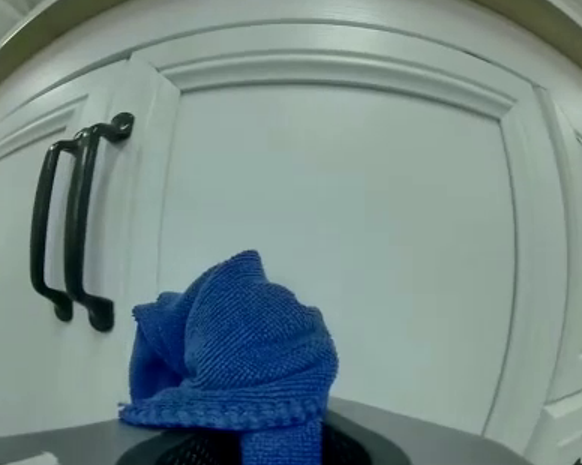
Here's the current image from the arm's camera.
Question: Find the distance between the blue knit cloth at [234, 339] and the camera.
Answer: 64 mm

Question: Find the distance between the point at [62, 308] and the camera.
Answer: 89 mm

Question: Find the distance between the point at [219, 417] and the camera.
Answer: 52 mm

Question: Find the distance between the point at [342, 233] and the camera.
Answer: 98 mm

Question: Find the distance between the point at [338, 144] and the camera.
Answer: 105 mm

